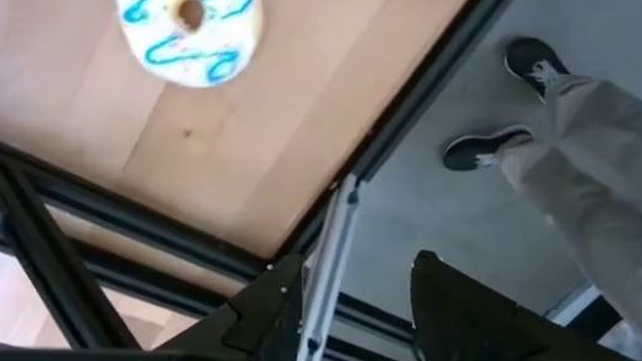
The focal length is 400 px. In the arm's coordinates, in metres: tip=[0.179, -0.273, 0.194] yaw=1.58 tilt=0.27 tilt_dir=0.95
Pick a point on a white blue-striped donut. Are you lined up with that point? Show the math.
White blue-striped donut: at (188, 22)
Spot straight below the gripper: (260, 94)
Error right in the picture ~ -0.042 m
Error up in the picture ~ 0.049 m
Picture right, in the arm's axes = (cos(yaw), sin(yaw)) = (cos(1.58), sin(1.58)) = (-0.009, 1.000)
Picture up, in the arm's axes = (-sin(yaw), cos(yaw)) = (-1.000, -0.009)
Move = error right * picture right + error up * picture up = -0.042 * (-0.009, 1.000) + 0.049 * (-1.000, -0.009) = (-0.049, -0.042) m
Goal = tip + move = (0.179, -0.273) + (-0.049, -0.042) = (0.130, -0.315) m
Length of the move = sqrt((-0.049)**2 + (-0.042)**2) = 0.065 m
Lined up (within 0.02 m)? 0.065 >= 0.02, so no
